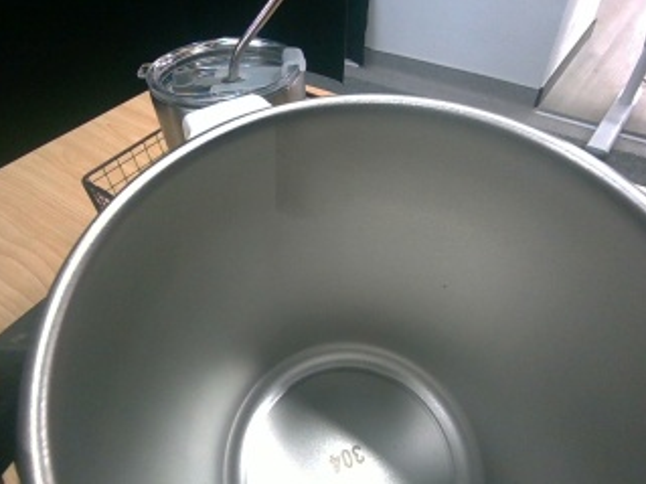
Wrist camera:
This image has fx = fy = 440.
Can you tell how far point (67, 203) is from the camera?
Answer: approximately 0.432 meters
Of point (19, 205) and point (114, 94), which sits deeper in the scene?
Answer: point (114, 94)
What is the distance between point (329, 375) and point (114, 94), measured point to point?
Answer: approximately 1.129 meters
Let me know the depth of point (642, 55).
Answer: approximately 1.501 meters
how far away is point (339, 329) from the camera in this shot
Answer: approximately 0.127 meters
I want to know how far point (363, 438) is from the camera.
Answer: approximately 0.111 meters
If I'm looking through this camera, how far away is point (329, 375)?
Answer: approximately 0.125 meters
